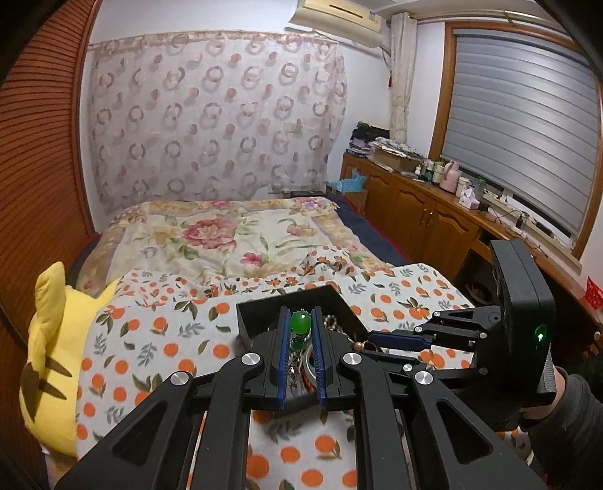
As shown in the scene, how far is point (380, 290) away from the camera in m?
0.398

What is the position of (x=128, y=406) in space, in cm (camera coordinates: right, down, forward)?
(-19.3, 16.8, 16.2)

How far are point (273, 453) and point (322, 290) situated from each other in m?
0.209

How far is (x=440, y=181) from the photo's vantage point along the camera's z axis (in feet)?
5.032

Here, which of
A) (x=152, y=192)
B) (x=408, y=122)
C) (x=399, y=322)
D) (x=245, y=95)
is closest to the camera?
(x=399, y=322)

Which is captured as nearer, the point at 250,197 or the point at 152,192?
the point at 152,192

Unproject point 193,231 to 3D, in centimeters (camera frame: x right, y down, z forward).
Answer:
(-51.7, -12.0, 102.2)

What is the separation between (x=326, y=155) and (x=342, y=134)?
0.286m

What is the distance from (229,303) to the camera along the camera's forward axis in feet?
1.069

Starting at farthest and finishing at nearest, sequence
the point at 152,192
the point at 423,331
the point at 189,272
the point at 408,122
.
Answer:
the point at 408,122 → the point at 152,192 → the point at 189,272 → the point at 423,331

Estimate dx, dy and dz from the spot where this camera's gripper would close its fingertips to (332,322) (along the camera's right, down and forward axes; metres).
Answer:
(0.042, 0.053, 0.169)

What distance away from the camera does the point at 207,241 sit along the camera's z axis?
0.965m

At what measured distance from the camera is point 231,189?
195.6 centimetres

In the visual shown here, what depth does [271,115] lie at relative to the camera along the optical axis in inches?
66.97

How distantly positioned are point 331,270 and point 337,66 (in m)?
2.004

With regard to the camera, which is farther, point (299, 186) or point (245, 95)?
point (299, 186)

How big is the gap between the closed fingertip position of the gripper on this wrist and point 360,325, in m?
0.151

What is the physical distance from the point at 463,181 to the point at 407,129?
85.0 cm

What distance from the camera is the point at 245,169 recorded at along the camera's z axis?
190.0cm

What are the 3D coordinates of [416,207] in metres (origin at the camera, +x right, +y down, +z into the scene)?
(0.816, -0.347, 1.479)

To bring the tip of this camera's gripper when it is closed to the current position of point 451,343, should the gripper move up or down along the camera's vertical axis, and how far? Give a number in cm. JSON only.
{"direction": "down", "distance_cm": 4.1}

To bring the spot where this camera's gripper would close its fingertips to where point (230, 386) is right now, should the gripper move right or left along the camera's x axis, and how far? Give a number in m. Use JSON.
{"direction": "left", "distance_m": 0.023}

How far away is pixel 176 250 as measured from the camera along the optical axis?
86.9 cm

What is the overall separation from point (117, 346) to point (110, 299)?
27.7cm

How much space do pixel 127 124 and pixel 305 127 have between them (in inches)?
61.69

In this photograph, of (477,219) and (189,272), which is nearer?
(189,272)

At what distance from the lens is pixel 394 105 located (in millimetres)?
1714
